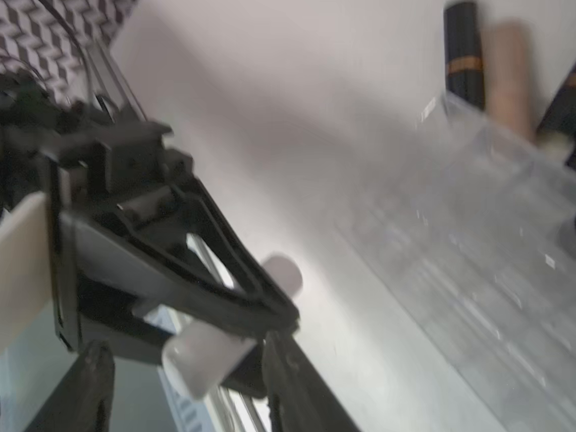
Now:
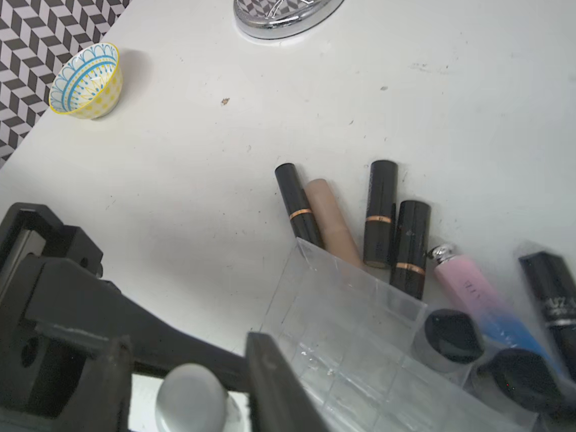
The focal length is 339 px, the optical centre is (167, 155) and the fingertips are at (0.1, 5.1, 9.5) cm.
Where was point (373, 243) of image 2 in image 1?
[563, 110]
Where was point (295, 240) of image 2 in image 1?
[443, 93]
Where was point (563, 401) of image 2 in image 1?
out of view
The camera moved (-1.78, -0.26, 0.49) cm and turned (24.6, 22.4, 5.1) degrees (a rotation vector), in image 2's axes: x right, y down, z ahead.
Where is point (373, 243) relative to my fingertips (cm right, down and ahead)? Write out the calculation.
Same point in image 1: (563, 110)
Lens distortion: small, but non-square pixels can throw off triangulation
Depth ≈ 25.4 cm
Right of the camera ≈ 15.3 cm
Down from the camera ≈ 6.0 cm
From the fingertips = (right, down, depth) − fingertips = (15.3, 6.0, 25.4) − (0.1, 5.1, 9.5) = (15.2, 0.9, 15.9) cm
If I closed now, would that point be between the fingertips? no
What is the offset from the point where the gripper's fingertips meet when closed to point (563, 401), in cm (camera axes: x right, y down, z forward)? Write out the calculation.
Same point in image 1: out of view, so can't triangulate
Depth ≈ 17.8 cm
Right of the camera ≈ 21.0 cm
Down from the camera ≈ 12.2 cm
From the fingertips = (right, down, depth) − fingertips = (21.0, 12.2, 17.8) − (0.1, 5.1, 9.5) = (20.9, 7.1, 8.3) cm
If I closed now, would that point be between the fingertips? no
